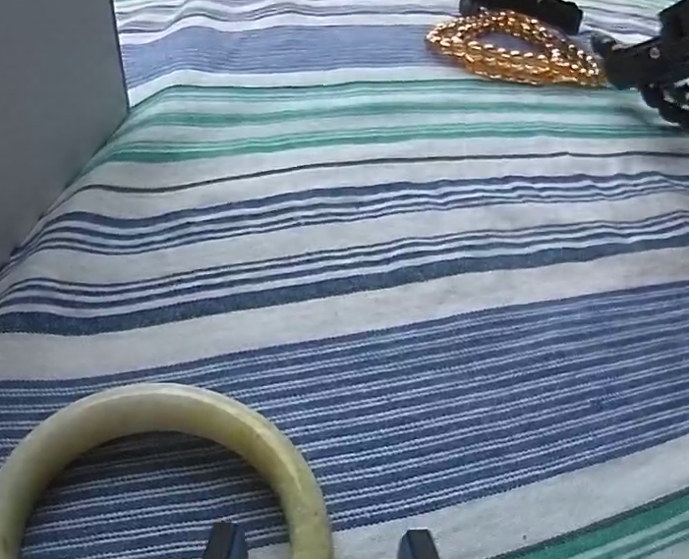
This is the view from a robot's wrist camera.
What's the depth to the spot at (271, 535), in cm? Just the number.

12.0

I'm wondering how far the spot at (399, 478) is from the spot at (431, 530). (in cm) Just the number.

1.4

Less than 7cm from the camera: is that where the spot at (541, 324) is? True or false?

False.

